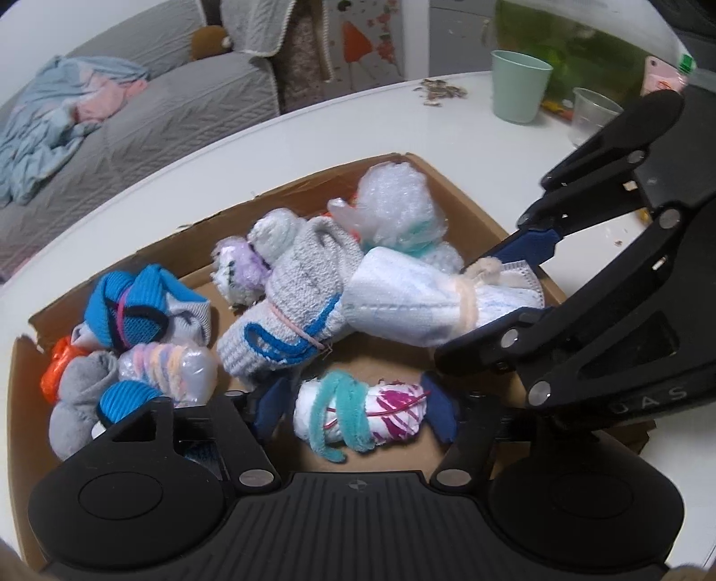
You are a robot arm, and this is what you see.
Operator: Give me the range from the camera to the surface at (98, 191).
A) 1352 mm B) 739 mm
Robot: B) 739 mm
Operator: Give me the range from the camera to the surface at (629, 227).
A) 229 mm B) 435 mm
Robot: A) 229 mm
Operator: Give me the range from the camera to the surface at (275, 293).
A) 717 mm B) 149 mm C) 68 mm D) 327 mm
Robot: B) 149 mm
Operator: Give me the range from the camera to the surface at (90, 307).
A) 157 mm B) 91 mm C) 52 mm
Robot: A) 157 mm
